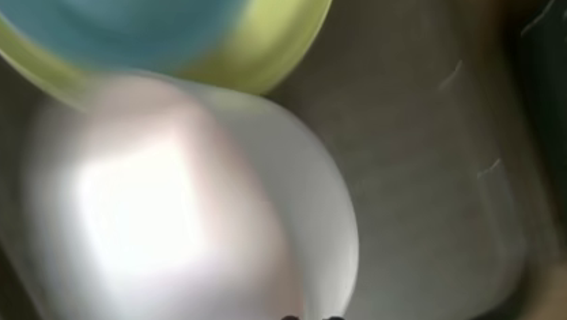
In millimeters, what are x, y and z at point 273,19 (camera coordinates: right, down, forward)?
(-5, -73, 237)

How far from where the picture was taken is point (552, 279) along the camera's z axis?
0.957ft

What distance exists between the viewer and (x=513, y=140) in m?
0.28

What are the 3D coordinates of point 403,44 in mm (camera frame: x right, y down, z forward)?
(71, -69, 264)

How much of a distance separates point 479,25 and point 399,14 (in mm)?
52

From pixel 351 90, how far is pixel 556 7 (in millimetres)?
148

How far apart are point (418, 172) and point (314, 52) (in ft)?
0.31

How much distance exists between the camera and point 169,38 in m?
0.23

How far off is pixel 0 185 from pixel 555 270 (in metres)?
0.34

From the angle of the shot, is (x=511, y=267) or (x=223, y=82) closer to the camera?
(x=223, y=82)

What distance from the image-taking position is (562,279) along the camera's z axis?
0.29 meters

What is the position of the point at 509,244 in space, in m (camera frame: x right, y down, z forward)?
(0.150, 0.056, 0.282)

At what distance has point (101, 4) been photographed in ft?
0.75

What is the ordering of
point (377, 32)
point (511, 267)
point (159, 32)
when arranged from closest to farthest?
point (159, 32) < point (377, 32) < point (511, 267)

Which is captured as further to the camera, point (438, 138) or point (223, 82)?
point (438, 138)

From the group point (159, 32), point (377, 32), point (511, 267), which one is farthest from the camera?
point (511, 267)

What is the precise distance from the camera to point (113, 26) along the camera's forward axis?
231 millimetres

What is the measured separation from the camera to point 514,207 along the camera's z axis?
10.97 inches

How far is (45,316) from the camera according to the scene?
240 millimetres

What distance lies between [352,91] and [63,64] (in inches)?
6.01

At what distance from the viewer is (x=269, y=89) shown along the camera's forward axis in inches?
9.38

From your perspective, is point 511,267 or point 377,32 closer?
point 377,32
